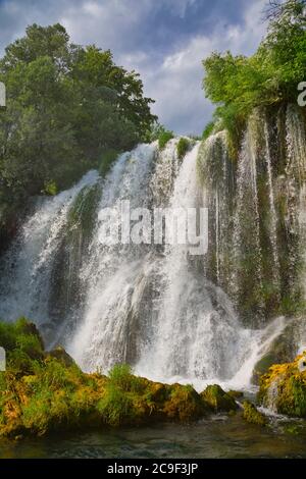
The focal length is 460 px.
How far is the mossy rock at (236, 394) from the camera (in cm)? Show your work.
Edge pixels: (227, 392), (243, 394)
True size ≈ 34.3 cm
Size in the image = √((243 − 227)² + (394 − 392)²) = 16 px
Distance from the camera = focal length × true size / size in the image = 460 × 34.3 / 16 = 986.1 cm
